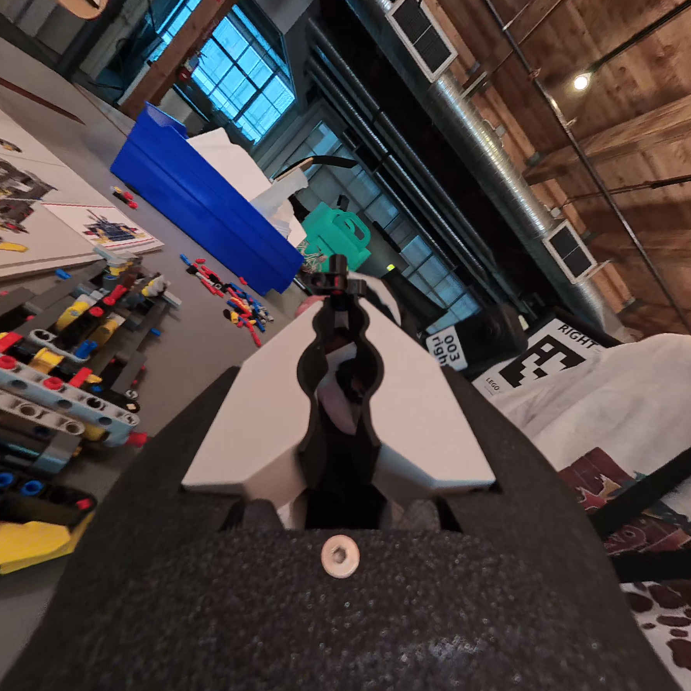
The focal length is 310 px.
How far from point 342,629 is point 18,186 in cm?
36.2

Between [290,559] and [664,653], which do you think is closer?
[290,559]

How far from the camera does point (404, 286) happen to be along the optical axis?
5.019ft

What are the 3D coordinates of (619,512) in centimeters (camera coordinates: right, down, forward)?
(19.8, 12.0, 22.8)

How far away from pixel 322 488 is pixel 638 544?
22.0 cm

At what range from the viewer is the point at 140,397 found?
192 mm

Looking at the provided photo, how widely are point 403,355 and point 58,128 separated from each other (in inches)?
21.71

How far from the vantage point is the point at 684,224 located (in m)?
3.026

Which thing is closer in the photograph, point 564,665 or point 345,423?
point 564,665

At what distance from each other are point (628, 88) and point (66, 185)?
3.925 metres

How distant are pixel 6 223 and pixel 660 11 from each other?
3649 mm

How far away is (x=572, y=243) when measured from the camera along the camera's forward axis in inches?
138.11

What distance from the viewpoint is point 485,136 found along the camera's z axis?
3190mm

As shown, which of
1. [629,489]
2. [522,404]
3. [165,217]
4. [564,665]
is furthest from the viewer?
[165,217]

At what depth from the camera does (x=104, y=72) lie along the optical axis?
426.7 cm

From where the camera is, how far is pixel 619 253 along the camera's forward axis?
3.566 metres

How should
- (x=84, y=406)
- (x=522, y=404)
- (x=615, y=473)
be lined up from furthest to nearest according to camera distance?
(x=522, y=404) > (x=615, y=473) > (x=84, y=406)

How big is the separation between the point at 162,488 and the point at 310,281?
92 mm

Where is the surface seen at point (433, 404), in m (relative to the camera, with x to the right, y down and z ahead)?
(0.024, 0.015, 0.084)

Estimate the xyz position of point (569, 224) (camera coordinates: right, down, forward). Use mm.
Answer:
(2488, -1346, 3440)

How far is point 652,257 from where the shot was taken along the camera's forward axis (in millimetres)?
3255

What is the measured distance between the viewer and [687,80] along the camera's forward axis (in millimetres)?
2194

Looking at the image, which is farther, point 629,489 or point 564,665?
point 629,489
